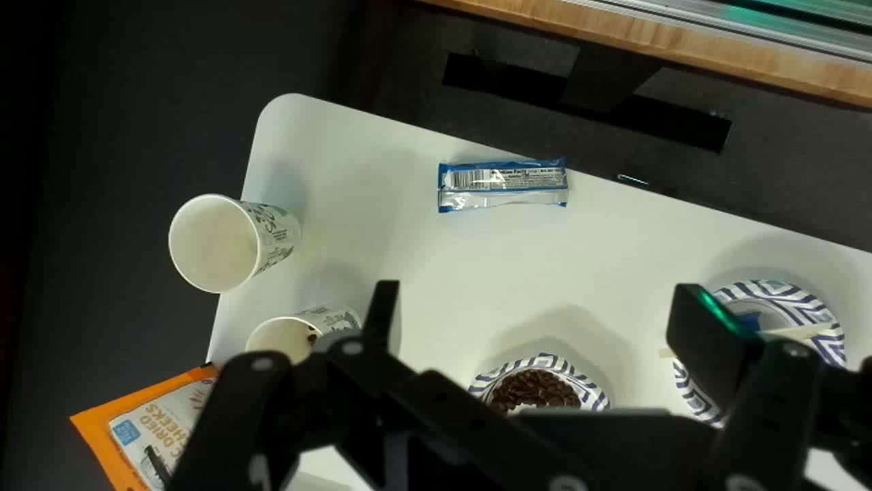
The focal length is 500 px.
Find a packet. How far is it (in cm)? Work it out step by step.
Position in the image: (503, 183)
Edges: (437, 188), (568, 182)
Apparent size = √((568 − 437)² + (188 − 182)²) = 131 px
True size ≈ 12.8 cm
Depth = focal length × true size ÷ apparent size = 500 × 12.8 ÷ 131 = 48.9 cm
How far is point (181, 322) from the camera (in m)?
0.82
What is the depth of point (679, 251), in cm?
48.9
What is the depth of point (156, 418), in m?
0.48
